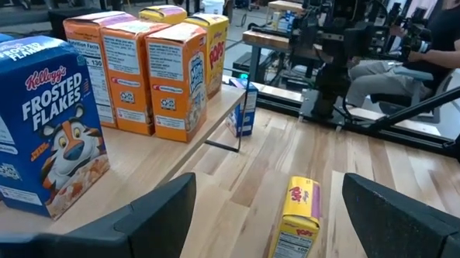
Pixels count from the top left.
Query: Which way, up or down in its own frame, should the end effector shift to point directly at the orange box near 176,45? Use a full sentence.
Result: In the gripper frame, the vertical direction toward the orange box near 176,45 is up.
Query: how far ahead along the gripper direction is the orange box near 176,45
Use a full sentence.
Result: The forward distance from the fingertips along the gripper's axis to the orange box near 176,45 is 16.5 cm.
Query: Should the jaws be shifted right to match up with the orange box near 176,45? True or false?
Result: false
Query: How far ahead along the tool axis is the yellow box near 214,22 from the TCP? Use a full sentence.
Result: Projected onto the approach axis, the distance from the fingertips to the yellow box near 214,22 comes to 29.3 cm.
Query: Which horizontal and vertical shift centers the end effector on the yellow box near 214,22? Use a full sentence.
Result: In the plane normal to the approach direction, the tool must move to align with the yellow box near 214,22 by 6.1 cm to the left and 9.3 cm up.
